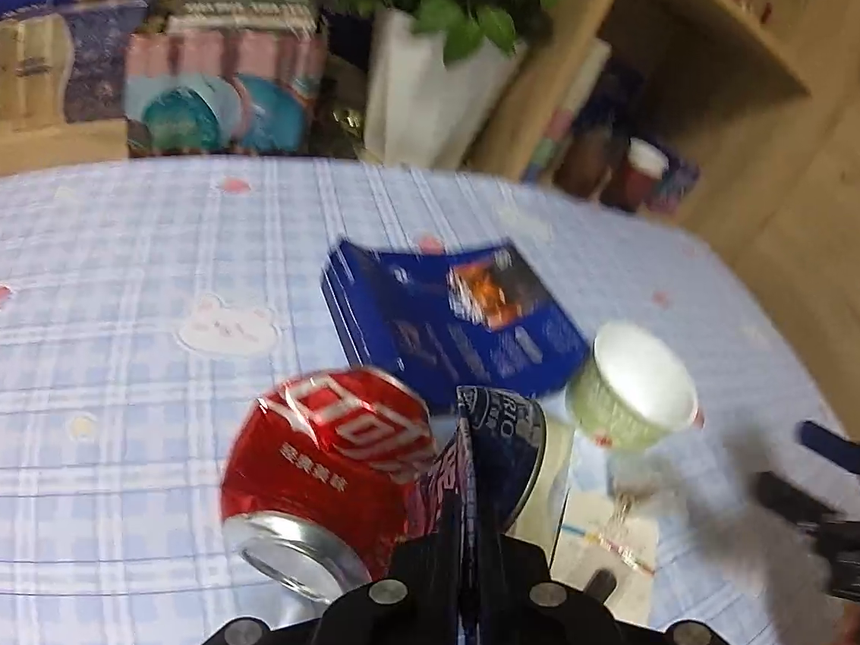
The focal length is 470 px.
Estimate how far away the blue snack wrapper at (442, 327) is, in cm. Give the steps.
Actual span ≈ 15.8 cm
Opposite edges: (337, 327), (576, 328)
Span in the image = √((576 - 337)² + (328 - 327)²) = 239 px
Depth = focal length × actual span / span in the image = 470 × 15.8 / 239 = 31.1 cm
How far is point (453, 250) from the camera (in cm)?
39.4
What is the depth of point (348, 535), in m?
0.16
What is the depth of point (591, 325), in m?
0.40
